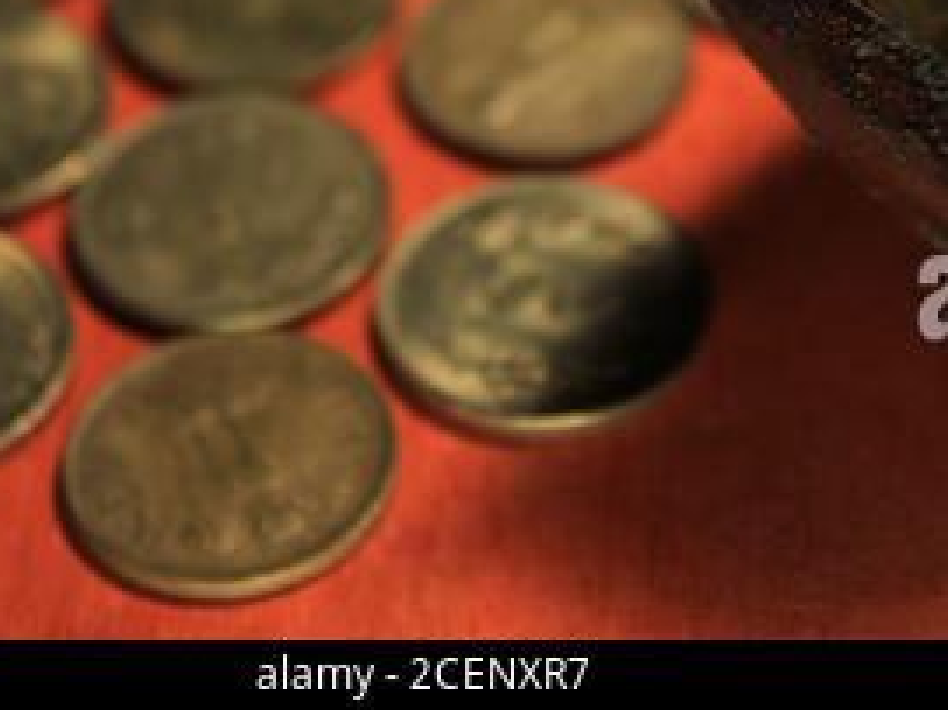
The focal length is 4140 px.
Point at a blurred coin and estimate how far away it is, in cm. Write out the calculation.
Position in the image: (540, 306)
Edges: (379, 327), (704, 285)
Size in pixels = sqrt((704 - 379)^2 + (327 - 285)^2) = 328 px
Real size ≈ 2.5 cm
Depth = focal length * real size / size in pixels = 4140 * 2.5 / 328 = 31.6 cm
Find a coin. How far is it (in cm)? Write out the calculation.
Position in the image: (229, 466)
Edges: (64, 501), (393, 428)
Size in pixels = sqrt((393 - 64)^2 + (501 - 428)^2) = 337 px
Real size ≈ 2.5 cm
Depth = focal length * real size / size in pixels = 4140 * 2.5 / 337 = 30.7 cm
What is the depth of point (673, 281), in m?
0.317
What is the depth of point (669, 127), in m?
0.336
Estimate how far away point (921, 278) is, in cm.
31.8
